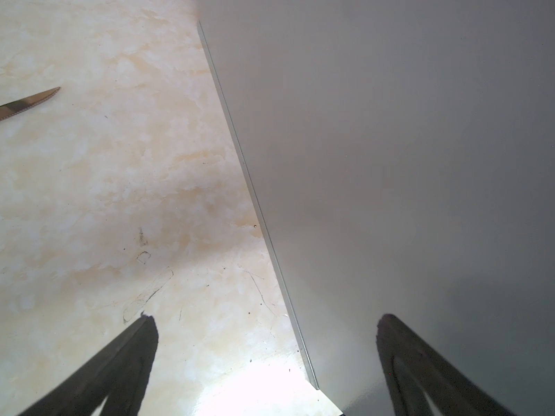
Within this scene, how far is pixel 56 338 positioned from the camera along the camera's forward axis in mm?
235

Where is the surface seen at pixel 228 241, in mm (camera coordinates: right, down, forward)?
(-66, 41, 308)

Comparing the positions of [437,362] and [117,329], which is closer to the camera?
[437,362]

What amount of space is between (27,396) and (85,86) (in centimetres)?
35.1

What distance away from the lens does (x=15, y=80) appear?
29.0cm

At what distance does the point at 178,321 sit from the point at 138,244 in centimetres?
10.0

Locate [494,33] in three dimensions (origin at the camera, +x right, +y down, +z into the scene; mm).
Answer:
(58, -44, 65)

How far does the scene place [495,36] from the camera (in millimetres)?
65

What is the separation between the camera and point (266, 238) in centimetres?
31.3

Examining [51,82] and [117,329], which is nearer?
[117,329]

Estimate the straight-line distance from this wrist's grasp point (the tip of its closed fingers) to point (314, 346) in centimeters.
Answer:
19.2

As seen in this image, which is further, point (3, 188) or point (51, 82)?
point (51, 82)

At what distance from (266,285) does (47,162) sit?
316 mm

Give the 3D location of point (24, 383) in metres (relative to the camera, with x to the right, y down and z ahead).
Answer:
(-0.248, 0.161, 0.220)

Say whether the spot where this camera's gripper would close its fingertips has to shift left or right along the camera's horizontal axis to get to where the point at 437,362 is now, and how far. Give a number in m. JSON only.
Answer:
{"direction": "right", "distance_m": 0.052}

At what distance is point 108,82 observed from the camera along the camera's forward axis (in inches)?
12.73

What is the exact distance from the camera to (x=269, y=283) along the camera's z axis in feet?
1.01

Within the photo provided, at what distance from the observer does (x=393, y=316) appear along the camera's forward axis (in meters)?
0.09

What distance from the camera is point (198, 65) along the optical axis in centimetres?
37.3

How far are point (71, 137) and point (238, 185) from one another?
22.9cm

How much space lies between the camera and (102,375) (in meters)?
0.07

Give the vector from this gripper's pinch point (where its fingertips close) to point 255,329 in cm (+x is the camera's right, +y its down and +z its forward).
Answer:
(-2.2, 9.1, 19.2)

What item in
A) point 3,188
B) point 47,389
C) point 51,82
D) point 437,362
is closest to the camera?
point 437,362

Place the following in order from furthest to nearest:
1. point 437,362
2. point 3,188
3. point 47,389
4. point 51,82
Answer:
point 51,82, point 3,188, point 47,389, point 437,362

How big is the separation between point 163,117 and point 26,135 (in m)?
0.17

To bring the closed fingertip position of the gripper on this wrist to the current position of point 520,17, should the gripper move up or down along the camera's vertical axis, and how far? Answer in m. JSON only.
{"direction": "up", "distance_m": 0.092}

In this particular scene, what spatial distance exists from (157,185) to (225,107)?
5.80 inches
